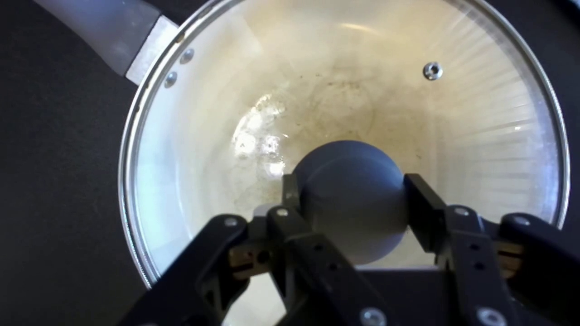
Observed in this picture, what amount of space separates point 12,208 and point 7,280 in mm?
68

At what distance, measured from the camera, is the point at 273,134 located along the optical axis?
0.857ft

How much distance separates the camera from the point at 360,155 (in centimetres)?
16.4

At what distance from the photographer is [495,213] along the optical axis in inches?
8.97

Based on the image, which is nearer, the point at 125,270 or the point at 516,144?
the point at 516,144

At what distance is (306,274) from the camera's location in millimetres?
86

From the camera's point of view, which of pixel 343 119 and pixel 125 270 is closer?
pixel 343 119

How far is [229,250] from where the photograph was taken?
0.348 ft

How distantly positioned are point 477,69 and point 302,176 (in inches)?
5.65

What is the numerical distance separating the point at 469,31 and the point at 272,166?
0.531 feet

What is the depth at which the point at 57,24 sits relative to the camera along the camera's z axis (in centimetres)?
26.9

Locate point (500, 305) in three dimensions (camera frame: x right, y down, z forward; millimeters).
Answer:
(45, 31, 72)

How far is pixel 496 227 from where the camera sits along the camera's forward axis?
0.123m

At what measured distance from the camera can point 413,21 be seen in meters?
0.221

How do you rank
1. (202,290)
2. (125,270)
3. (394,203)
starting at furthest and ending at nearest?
(125,270), (394,203), (202,290)

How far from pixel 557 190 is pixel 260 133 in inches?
7.88

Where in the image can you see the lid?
[317,99]

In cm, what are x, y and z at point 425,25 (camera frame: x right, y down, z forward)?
(8.8, -9.1, 22.0)
